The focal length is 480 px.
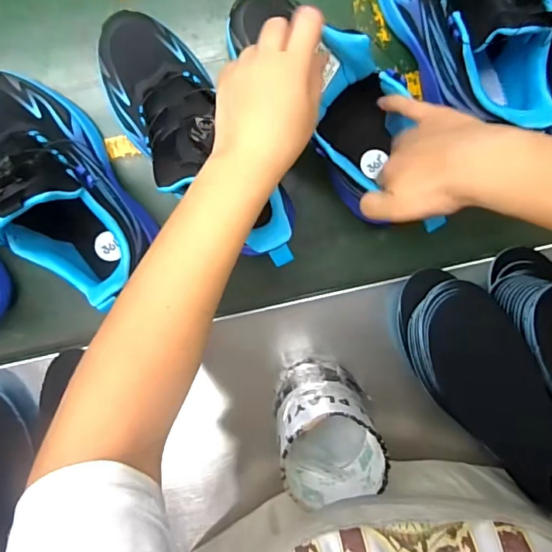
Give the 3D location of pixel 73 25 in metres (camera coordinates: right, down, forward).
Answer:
(-0.193, -0.239, 0.434)

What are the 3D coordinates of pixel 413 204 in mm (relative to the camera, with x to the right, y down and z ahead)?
(91, -49, 320)

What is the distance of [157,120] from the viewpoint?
37.2cm

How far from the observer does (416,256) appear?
511 mm

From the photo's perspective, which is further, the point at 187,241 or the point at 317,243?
the point at 317,243

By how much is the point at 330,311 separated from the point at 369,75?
25.4 cm

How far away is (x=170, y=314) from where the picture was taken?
10.49 inches

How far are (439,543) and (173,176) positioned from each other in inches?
10.89

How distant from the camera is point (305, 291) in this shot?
48.5cm

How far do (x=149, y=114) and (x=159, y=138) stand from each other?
0.107ft

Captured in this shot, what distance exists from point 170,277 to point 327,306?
28.7cm

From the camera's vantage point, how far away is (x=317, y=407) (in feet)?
1.267

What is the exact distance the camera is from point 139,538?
0.757 ft

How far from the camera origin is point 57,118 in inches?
15.95

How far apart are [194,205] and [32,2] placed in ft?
1.030

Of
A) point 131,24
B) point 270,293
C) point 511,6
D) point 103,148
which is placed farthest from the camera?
point 270,293

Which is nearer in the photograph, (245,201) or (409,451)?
(245,201)

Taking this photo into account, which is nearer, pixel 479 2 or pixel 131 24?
pixel 479 2

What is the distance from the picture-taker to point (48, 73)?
1.440 feet

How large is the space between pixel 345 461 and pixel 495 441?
12.6cm

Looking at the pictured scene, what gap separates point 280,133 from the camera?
29.7 cm

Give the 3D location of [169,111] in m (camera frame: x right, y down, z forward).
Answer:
(-0.086, -0.132, 0.369)

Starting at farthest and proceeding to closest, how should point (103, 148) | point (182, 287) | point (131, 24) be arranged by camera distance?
1. point (103, 148)
2. point (131, 24)
3. point (182, 287)
